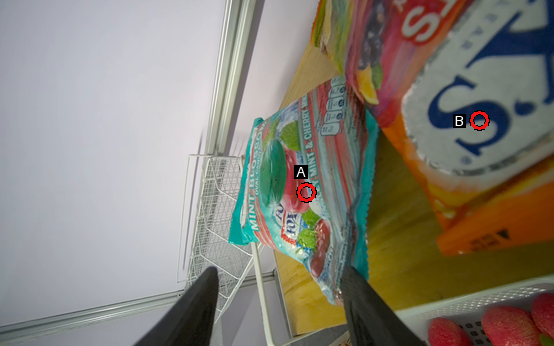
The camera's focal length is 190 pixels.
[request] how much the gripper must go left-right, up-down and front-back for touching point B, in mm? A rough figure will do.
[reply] Travel 59 mm right, 74 mm up and 6 mm back.
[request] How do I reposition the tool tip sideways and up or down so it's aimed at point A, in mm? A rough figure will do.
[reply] You'd go 19 mm right and 14 mm up.
